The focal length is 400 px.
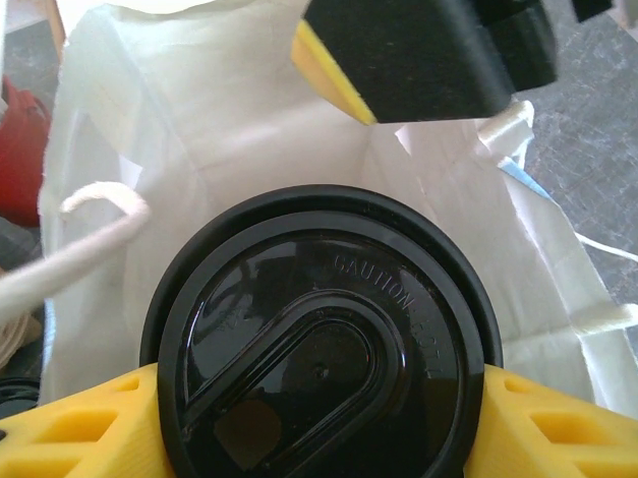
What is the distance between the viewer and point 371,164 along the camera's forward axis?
21.2 cm

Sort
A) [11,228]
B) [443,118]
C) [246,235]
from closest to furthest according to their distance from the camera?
[246,235], [443,118], [11,228]

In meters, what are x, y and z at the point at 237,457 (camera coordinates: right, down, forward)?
(-0.016, 0.044, 0.080)

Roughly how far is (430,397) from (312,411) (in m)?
0.025

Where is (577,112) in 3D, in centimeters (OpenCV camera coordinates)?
(28.8, -14.1, 44.6)

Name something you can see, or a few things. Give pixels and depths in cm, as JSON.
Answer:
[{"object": "takeout coffee", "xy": [321, 334], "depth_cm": 8.5}]

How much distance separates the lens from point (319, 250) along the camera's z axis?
8.8 cm

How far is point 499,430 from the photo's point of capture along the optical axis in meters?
0.075

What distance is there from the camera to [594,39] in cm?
48.2

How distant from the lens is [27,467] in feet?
0.187

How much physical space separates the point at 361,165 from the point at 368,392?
15.3 centimetres

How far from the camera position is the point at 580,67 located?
467 mm

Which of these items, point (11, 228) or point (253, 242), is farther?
point (11, 228)

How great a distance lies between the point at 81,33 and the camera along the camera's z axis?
0.125 meters

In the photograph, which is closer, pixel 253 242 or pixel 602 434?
pixel 602 434

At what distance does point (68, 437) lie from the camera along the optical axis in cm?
6.9

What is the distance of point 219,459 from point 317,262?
0.045 metres
